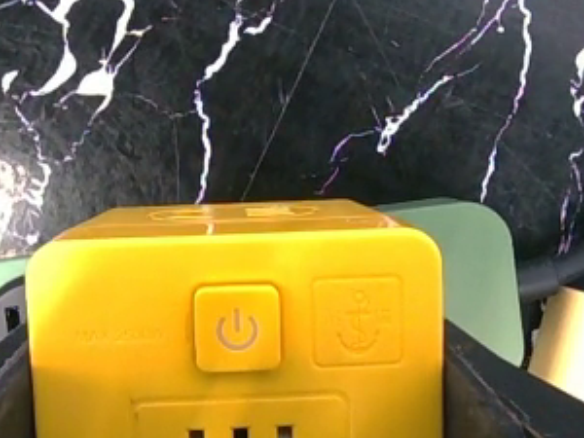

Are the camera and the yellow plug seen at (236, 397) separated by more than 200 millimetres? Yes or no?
no
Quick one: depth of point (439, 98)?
206 millimetres
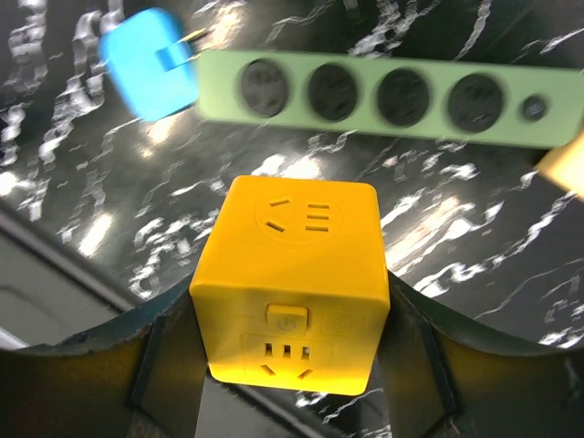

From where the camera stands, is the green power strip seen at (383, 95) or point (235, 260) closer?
point (235, 260)
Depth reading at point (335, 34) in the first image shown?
205 millimetres
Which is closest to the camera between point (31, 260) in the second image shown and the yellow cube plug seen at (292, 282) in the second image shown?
the yellow cube plug seen at (292, 282) in the second image shown
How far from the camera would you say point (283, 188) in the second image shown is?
136 millimetres
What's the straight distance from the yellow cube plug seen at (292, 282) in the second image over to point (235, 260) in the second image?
19 millimetres
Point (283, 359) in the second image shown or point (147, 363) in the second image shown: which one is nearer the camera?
point (147, 363) in the second image shown
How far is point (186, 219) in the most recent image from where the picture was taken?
315 millimetres
